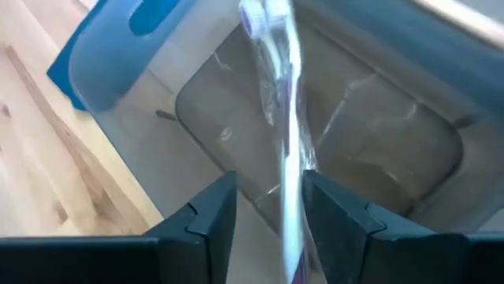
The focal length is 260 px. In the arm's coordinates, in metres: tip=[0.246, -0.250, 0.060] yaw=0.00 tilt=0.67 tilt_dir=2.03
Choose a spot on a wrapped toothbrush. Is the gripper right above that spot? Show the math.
Wrapped toothbrush: at (285, 150)
Going straight down, the gripper lands at: (289, 186)
Offset right in the picture: about -0.003 m
Offset up in the picture: about 0.022 m
Picture right, in the arm's axes = (cos(yaw), sin(yaw)) = (cos(0.00), sin(0.00)) = (1.000, 0.000)
Picture up, in the arm's axes = (-sin(yaw), cos(yaw)) = (0.000, 1.000)
Move = offset right * picture right + offset up * picture up = -0.003 * (1.000, 0.000) + 0.022 * (0.000, 1.000) = (-0.003, 0.022) m
New position = tip + move = (0.246, -0.250) + (-0.003, 0.022) = (0.243, -0.228) m
Length of the move = sqrt((-0.003)^2 + 0.022^2) = 0.022 m
Lined up (within 0.02 m)? 0.022 >= 0.02, so no
